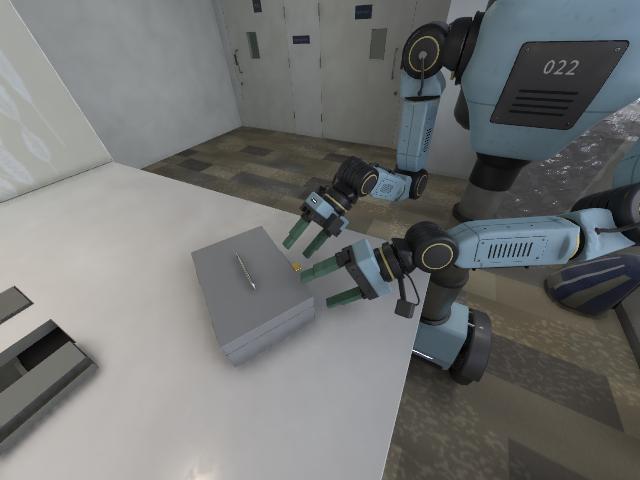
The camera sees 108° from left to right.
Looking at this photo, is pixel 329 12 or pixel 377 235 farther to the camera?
pixel 329 12

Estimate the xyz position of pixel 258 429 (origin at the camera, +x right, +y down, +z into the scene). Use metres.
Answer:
(-0.092, 0.283, 0.349)

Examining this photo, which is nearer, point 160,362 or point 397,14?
point 160,362

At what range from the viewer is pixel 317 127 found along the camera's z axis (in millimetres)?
3766

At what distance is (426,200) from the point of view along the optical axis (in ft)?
7.823

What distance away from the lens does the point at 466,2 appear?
187.8 cm

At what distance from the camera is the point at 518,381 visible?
1.166 meters

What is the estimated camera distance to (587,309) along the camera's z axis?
1375 millimetres

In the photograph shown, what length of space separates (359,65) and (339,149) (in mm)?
1030

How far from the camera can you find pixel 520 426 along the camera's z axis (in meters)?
1.037

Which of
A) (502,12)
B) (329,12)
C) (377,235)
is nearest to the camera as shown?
(502,12)

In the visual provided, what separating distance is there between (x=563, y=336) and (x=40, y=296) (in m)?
2.216

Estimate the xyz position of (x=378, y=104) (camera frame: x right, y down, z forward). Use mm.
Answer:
(789, -1828, 3149)

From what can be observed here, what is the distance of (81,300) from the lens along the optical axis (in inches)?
20.93

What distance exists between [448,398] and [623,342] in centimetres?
108.7

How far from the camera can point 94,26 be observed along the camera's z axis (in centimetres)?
242.9

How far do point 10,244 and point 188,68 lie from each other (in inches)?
147.94

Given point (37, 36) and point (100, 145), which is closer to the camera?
point (100, 145)

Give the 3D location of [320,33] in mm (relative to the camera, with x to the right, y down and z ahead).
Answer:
(6, -2628, 2969)

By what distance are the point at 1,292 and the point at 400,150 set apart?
3.496ft

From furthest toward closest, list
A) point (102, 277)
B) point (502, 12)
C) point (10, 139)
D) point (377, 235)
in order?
point (377, 235), point (10, 139), point (102, 277), point (502, 12)

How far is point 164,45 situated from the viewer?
3.012m

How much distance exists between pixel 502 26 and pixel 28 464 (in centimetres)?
101.9
